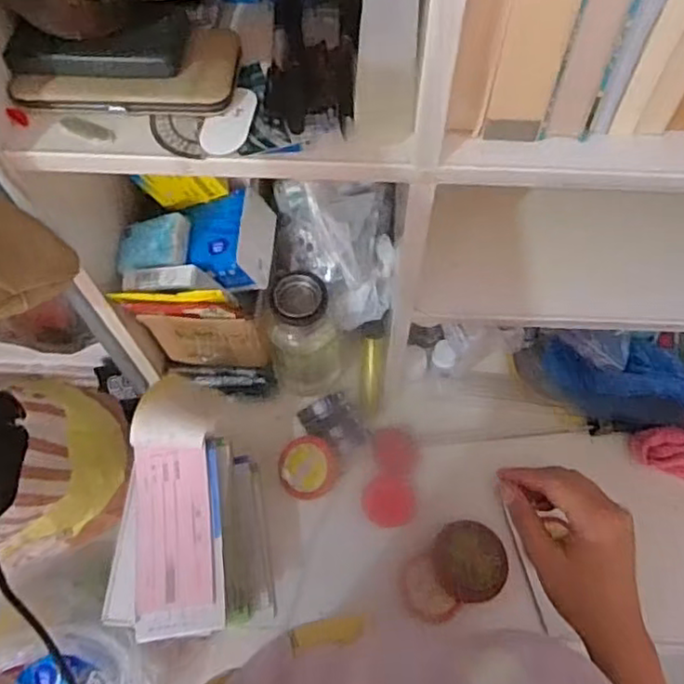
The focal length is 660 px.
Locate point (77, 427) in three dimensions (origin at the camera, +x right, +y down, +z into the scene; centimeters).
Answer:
(-31.9, 10.3, 81.4)

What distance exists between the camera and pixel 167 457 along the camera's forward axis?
69.5 centimetres

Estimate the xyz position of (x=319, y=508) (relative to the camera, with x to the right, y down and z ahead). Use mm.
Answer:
(-26, 198, 794)

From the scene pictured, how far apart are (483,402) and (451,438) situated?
6.7 cm

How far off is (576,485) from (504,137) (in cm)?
25.1

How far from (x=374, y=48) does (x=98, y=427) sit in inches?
24.58

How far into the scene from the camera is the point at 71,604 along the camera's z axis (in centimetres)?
135.0

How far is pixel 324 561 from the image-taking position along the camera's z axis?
2.549ft

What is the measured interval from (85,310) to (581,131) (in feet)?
1.657

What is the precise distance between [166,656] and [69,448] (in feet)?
2.077

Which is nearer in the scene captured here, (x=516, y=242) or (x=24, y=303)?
(x=24, y=303)

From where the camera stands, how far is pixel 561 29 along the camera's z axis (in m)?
0.372

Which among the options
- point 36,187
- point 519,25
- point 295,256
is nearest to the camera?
point 519,25

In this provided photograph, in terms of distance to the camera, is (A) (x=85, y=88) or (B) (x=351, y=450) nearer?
(A) (x=85, y=88)

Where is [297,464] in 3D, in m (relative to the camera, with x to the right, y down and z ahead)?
(-0.053, 0.147, 0.804)

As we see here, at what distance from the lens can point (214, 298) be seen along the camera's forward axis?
609 mm

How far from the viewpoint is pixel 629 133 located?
0.456 m

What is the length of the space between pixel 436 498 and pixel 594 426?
21.2 cm

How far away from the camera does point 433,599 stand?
733 mm

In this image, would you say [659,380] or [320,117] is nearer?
[320,117]

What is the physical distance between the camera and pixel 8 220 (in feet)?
1.570

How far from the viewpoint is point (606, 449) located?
32.24 inches

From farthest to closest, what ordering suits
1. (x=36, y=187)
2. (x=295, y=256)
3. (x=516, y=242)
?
(x=295, y=256)
(x=516, y=242)
(x=36, y=187)
